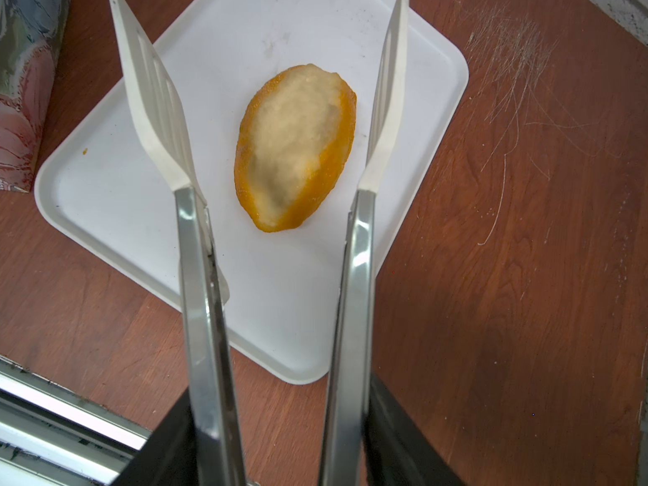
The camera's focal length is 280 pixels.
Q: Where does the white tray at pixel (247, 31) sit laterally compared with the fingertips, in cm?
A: Maybe 4.2 cm to the left.
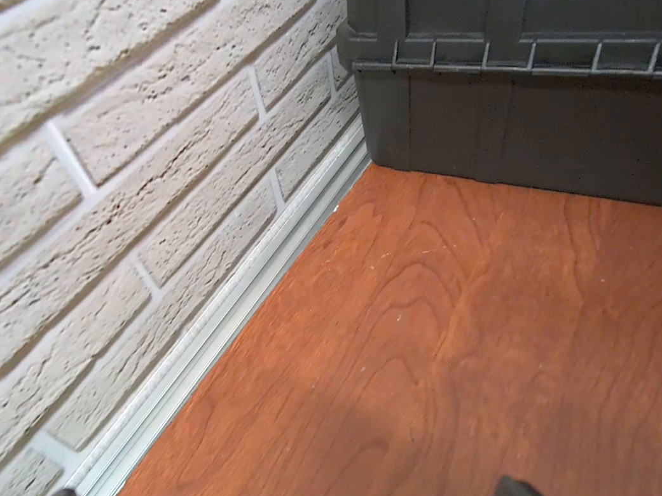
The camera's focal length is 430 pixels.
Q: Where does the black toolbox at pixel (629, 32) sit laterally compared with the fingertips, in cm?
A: Maybe 18.1 cm to the right.
